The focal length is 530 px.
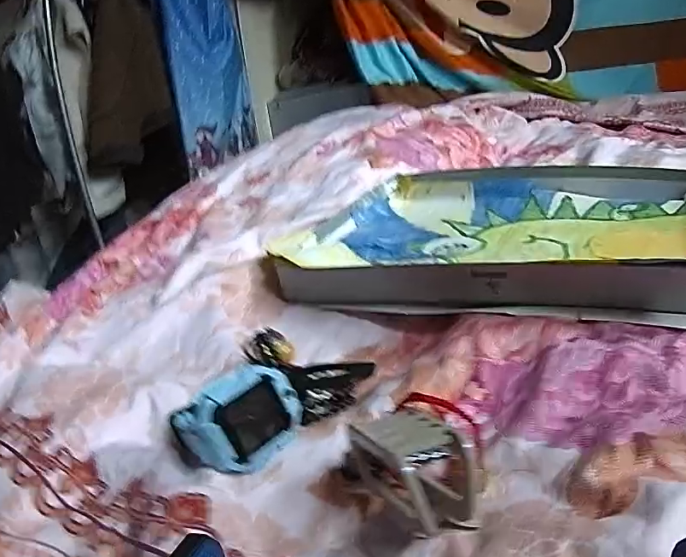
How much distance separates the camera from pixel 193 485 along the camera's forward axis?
0.712 feet

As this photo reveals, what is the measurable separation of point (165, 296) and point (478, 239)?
0.281 meters

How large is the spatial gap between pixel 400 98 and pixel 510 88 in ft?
1.175

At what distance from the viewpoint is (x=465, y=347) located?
29.8 cm

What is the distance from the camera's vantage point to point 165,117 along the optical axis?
4.220ft

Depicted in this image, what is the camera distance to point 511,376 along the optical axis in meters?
0.271

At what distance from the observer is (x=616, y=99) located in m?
1.290

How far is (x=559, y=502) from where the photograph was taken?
18.9 cm

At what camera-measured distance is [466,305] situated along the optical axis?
35.1 centimetres

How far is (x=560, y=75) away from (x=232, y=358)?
1.517 metres

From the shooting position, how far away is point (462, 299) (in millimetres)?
348

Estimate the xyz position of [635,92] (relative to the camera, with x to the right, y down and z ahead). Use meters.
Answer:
(0.875, -0.640, 1.410)

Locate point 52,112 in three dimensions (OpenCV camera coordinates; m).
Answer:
(-0.740, -0.450, 1.135)

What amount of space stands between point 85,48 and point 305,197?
3.130 ft

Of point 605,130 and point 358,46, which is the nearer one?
point 605,130

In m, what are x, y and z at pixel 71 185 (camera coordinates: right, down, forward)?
(-0.698, -0.266, 1.205)

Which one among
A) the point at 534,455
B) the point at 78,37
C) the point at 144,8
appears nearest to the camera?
the point at 534,455

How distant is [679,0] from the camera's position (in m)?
1.244

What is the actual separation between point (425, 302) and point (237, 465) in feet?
0.600

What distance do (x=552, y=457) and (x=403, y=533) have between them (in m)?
0.077

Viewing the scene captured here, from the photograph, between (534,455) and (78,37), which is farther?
(78,37)

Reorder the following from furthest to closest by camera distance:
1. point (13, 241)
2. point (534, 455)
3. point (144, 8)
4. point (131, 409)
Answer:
point (144, 8) > point (13, 241) > point (131, 409) > point (534, 455)
